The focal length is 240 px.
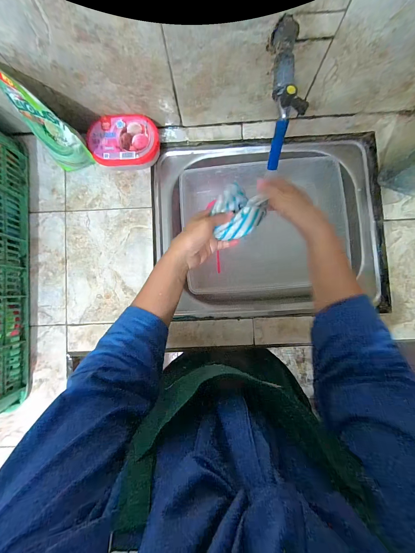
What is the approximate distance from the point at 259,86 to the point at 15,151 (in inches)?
20.02

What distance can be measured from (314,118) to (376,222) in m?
0.26

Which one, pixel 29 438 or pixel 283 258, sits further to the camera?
pixel 283 258

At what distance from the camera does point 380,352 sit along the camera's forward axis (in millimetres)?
283

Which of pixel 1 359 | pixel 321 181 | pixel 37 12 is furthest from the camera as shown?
pixel 321 181

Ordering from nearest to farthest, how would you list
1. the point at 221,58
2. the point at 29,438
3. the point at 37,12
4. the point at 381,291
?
the point at 29,438
the point at 37,12
the point at 221,58
the point at 381,291

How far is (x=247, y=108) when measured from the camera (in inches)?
19.43

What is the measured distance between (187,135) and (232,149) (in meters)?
0.11

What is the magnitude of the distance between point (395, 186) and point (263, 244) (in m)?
0.30

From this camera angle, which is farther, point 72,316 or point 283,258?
point 283,258

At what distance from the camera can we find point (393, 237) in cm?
51.4

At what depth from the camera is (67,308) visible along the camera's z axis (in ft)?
1.73

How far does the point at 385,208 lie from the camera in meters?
0.52

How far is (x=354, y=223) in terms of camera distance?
545 mm

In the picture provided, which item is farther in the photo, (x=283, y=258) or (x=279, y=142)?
(x=283, y=258)

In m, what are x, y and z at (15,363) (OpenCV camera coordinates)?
(-0.402, 0.183, 0.511)

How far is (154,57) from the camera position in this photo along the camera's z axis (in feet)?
1.26

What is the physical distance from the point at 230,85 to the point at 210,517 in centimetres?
57.5

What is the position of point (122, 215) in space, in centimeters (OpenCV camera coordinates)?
(-18.8, -13.5, 54.2)

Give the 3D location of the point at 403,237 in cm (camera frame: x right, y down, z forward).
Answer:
(41.0, -8.2, 51.2)

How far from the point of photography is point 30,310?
523mm

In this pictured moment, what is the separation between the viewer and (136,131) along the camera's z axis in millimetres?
499

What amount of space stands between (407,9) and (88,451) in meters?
0.66
